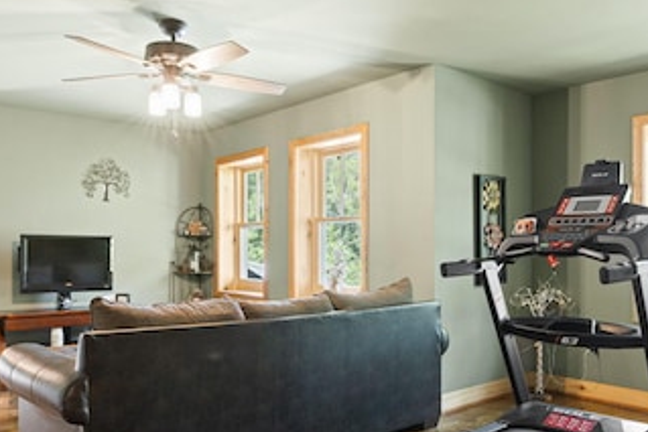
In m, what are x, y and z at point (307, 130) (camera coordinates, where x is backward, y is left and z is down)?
(-5.68, 0.13, -0.78)

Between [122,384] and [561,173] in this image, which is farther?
[561,173]

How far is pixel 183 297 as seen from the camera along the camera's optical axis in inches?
278

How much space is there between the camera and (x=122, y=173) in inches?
264

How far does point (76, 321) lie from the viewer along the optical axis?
5791 mm

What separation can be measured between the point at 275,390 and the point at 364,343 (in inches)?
25.9

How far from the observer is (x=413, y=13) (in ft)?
11.7

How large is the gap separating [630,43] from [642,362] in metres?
2.30

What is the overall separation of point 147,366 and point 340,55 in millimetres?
2595

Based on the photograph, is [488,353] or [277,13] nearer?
[277,13]

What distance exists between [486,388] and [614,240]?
2.29m

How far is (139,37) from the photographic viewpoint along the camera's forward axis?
406cm

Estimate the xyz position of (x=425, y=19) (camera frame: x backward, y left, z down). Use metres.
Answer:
(-3.64, -0.62, -1.16)

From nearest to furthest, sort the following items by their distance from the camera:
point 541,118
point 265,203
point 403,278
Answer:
point 403,278 < point 541,118 < point 265,203

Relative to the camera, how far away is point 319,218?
19.0ft

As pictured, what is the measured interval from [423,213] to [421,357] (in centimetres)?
113

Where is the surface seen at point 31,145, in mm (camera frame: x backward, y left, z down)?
(-6179, 2808, -672)

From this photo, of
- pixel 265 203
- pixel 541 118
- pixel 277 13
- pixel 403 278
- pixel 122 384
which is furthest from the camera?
pixel 265 203

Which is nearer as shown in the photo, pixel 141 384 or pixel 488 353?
pixel 141 384

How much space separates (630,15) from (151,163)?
5080 millimetres

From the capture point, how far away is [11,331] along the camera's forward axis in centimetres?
573

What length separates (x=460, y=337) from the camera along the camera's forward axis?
4.60m

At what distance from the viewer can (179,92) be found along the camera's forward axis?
12.0 feet
